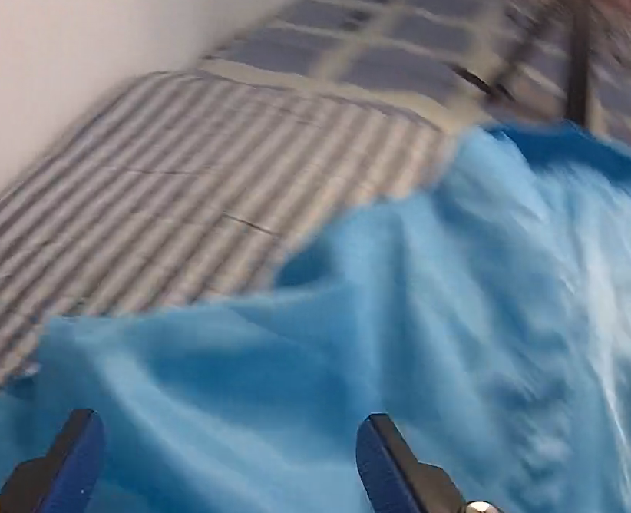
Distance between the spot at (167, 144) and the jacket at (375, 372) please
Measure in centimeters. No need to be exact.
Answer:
The vector from the spot at (167, 144) to the jacket at (375, 372) has a length of 27 centimeters.
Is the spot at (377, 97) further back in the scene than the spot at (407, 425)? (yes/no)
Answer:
Yes.
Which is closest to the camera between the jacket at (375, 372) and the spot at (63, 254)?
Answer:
Between the spot at (63, 254) and the jacket at (375, 372), the nearer to the camera turns out to be the jacket at (375, 372).
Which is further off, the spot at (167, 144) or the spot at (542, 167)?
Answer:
Out of the spot at (167, 144) and the spot at (542, 167), the one further from the camera is the spot at (167, 144).
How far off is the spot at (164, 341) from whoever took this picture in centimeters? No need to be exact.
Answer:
The estimated depth of the spot at (164, 341) from the camera is 21 centimeters.
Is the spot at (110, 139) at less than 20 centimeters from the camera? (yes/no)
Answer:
No.
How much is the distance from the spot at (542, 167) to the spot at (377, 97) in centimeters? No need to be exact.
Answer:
In the real scene, the spot at (542, 167) and the spot at (377, 97) are separated by 17 centimeters, point to point.
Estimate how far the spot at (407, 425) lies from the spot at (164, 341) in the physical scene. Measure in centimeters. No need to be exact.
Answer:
The vector from the spot at (164, 341) to the spot at (407, 425) has a length of 12 centimeters.
